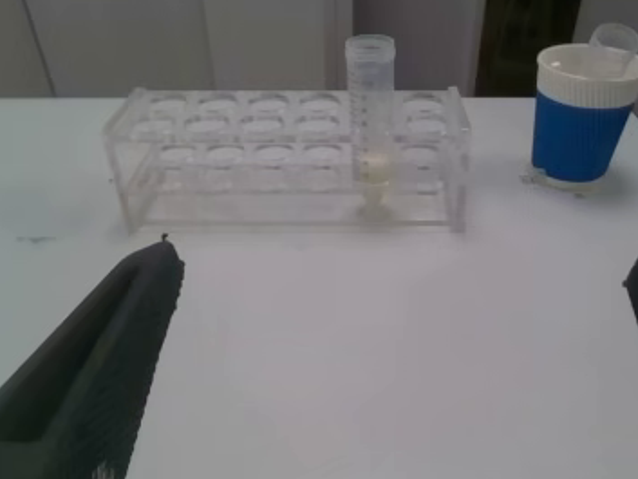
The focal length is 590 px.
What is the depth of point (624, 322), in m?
0.338
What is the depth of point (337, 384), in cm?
30.4
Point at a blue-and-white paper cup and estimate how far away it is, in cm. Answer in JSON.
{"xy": [582, 103], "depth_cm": 40.8}
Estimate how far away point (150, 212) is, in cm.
42.9
